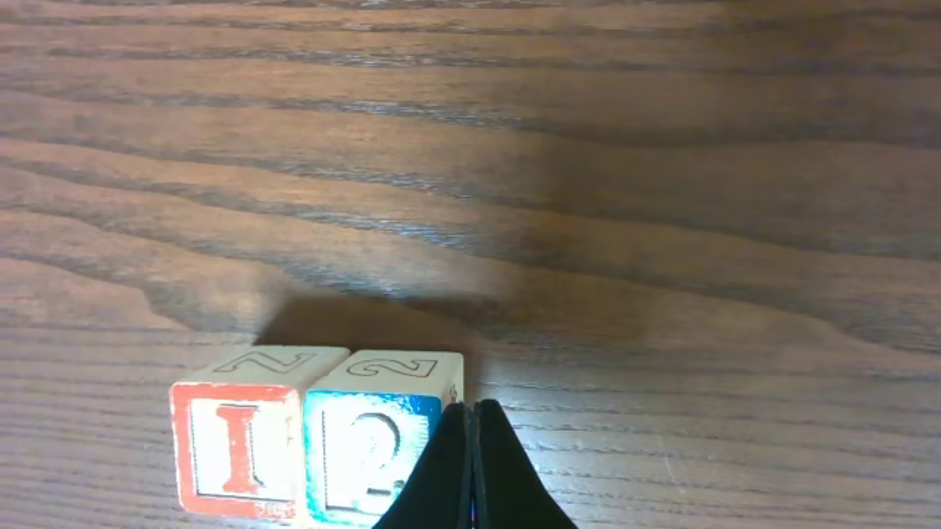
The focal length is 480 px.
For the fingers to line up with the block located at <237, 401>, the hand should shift 48 millimeters left.
